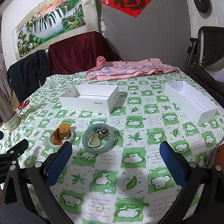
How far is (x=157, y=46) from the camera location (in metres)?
0.685

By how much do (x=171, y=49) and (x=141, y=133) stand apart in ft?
2.757

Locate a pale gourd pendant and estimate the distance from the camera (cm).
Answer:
(93,140), 22.3 cm

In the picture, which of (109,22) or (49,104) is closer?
(49,104)

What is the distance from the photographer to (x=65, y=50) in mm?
624

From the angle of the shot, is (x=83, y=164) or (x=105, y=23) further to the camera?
(x=105, y=23)

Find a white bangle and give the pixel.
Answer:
[52, 141]

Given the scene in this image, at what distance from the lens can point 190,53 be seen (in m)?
0.541

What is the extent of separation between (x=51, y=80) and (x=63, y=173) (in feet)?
2.506

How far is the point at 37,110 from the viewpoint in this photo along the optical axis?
1.218ft

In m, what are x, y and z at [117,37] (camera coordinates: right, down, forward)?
(0.037, -0.604, 0.708)

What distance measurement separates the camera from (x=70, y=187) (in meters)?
0.140

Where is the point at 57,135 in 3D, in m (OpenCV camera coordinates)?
(-0.133, 0.057, 0.231)

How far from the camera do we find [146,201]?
0.109 m

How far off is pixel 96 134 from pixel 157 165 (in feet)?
0.468

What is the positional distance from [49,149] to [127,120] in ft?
0.686

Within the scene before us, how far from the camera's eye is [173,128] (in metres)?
0.215

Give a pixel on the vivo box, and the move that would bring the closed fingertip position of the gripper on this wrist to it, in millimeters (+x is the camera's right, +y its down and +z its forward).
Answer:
(89, 101), offset (-69, -66, 161)

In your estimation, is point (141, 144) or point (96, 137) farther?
point (96, 137)

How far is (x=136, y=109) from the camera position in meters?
0.292
